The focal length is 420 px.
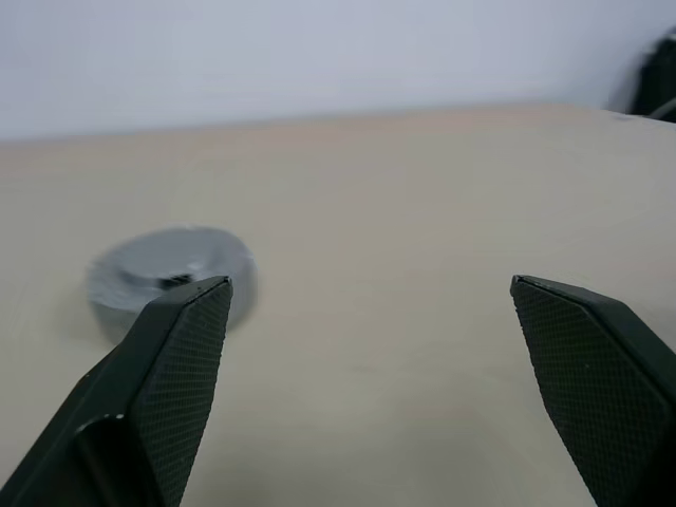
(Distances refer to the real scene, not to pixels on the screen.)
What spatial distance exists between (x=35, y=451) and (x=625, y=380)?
86 millimetres

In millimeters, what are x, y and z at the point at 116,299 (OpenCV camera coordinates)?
(-100, 20, 188)

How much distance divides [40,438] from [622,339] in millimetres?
88

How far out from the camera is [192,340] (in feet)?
0.248

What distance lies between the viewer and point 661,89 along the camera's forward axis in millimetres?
859

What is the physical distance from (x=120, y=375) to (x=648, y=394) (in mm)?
76

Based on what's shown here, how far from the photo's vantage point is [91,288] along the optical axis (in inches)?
7.64

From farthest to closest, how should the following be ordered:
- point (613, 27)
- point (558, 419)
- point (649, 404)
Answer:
point (613, 27)
point (558, 419)
point (649, 404)

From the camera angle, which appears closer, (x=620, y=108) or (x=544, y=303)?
(x=544, y=303)

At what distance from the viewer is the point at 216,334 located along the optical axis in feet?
0.297

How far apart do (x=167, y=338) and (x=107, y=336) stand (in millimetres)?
157

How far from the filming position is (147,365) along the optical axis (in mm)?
61

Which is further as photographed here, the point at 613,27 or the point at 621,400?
the point at 613,27

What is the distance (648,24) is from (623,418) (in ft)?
3.629

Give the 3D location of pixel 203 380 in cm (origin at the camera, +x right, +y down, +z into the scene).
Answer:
(-2.6, 2.4, 8.1)

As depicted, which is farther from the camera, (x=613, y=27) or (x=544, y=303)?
(x=613, y=27)

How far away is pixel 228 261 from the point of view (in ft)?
0.711

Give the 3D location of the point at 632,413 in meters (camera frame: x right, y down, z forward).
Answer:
(0.045, 0.024, 0.062)

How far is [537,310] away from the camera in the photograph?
3.59 inches

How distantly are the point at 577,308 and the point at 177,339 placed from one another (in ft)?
0.232

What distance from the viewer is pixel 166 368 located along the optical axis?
0.211 ft

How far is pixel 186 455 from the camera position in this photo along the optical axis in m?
0.071

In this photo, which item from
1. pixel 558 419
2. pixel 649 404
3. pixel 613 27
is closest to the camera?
pixel 649 404
